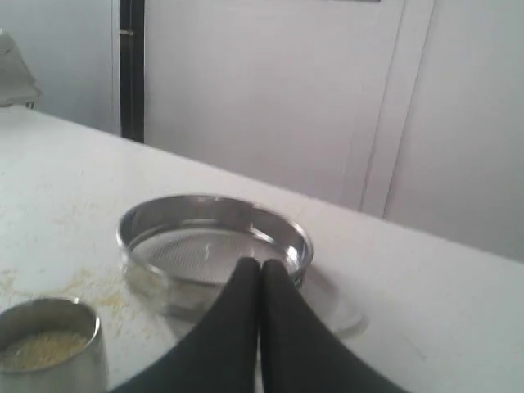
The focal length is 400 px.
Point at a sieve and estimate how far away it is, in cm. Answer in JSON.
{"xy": [182, 243], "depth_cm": 50.4}
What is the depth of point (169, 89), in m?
1.364
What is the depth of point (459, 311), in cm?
44.6
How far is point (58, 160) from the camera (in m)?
0.751
